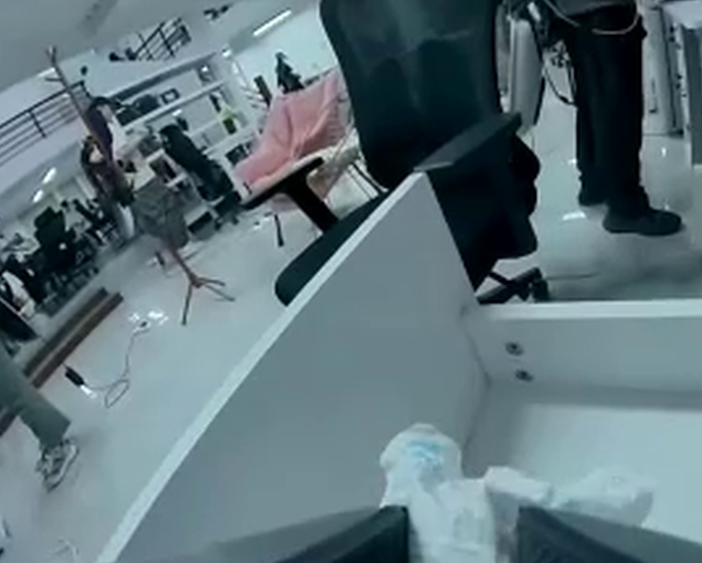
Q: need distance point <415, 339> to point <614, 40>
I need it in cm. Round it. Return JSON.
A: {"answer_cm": 119}
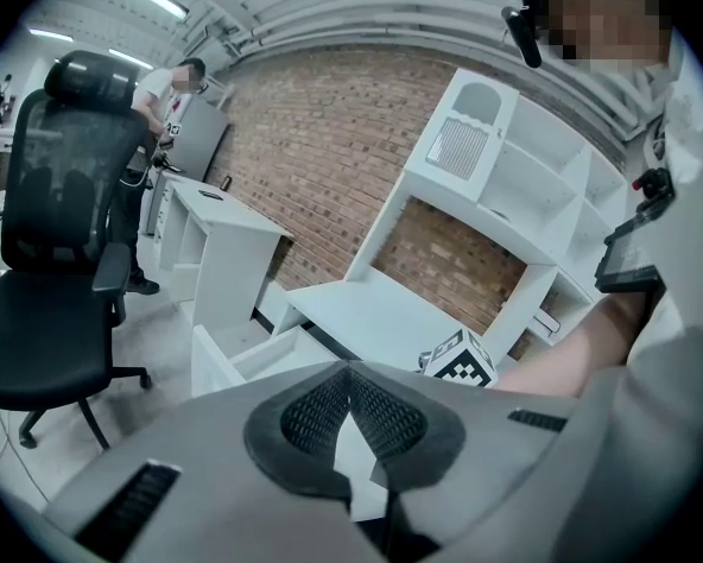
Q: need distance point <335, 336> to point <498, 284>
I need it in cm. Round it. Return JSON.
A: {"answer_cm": 90}
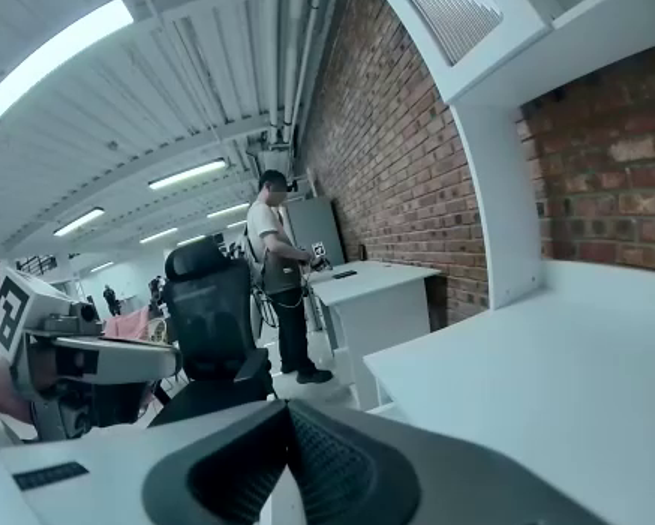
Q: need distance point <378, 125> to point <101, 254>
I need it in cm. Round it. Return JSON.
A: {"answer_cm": 525}
